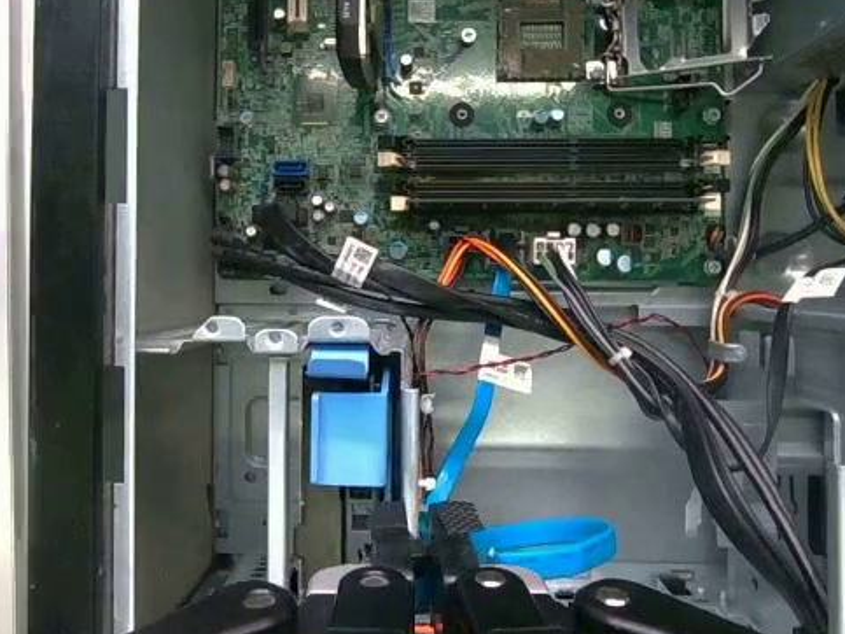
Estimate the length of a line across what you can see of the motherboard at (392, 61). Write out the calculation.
True size ≈ 21.7 cm
Opposite edges: (219, 61), (667, 61)
Apparent size = 667 - 219 = 448 px
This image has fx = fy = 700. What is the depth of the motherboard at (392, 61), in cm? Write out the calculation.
Depth = focal length × true size / apparent size = 700 × 21.7 / 448 = 33.9 cm
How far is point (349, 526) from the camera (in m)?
0.201
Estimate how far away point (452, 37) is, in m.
0.337
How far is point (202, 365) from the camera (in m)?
0.332
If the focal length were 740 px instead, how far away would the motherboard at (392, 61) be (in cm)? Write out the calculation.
Depth = focal length × true size / apparent size = 740 × 21.7 / 448 = 35.8 cm
